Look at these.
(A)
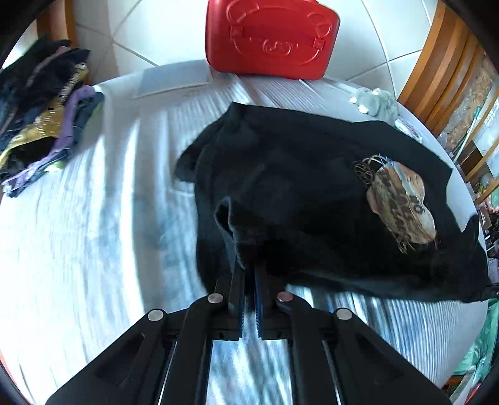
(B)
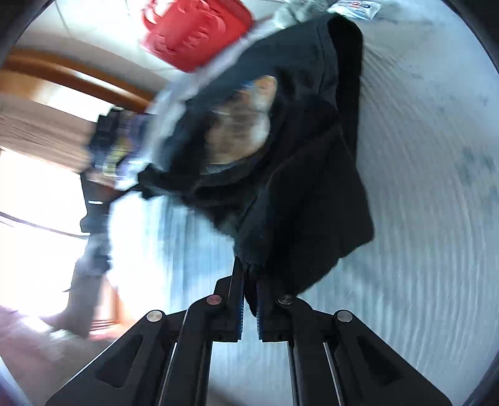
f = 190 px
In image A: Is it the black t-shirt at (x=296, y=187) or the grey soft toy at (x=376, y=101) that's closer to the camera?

That would be the black t-shirt.

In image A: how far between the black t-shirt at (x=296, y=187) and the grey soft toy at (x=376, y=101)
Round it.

Around 41 centimetres.

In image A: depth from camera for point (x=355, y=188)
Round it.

About 18 centimetres from the camera.

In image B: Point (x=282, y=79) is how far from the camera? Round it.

I'd say 19 centimetres.

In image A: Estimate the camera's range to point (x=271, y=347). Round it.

Depth: 14 centimetres.

